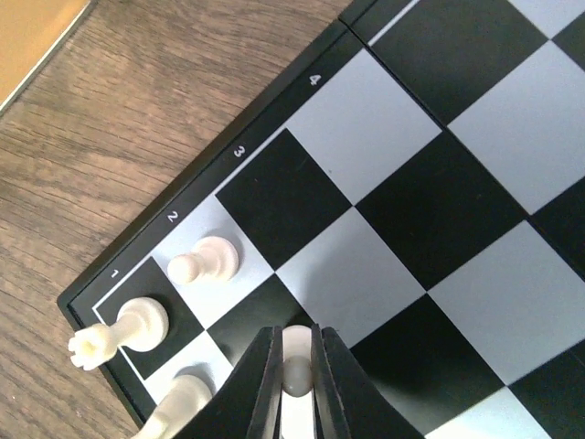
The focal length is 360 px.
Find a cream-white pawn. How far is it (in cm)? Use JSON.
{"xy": [295, 373], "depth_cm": 8.9}
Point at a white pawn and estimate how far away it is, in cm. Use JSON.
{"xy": [203, 262], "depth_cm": 10.0}
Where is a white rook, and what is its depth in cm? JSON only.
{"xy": [119, 331], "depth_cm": 10.7}
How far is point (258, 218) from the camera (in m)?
0.112
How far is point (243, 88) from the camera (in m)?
0.129
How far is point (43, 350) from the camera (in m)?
0.157
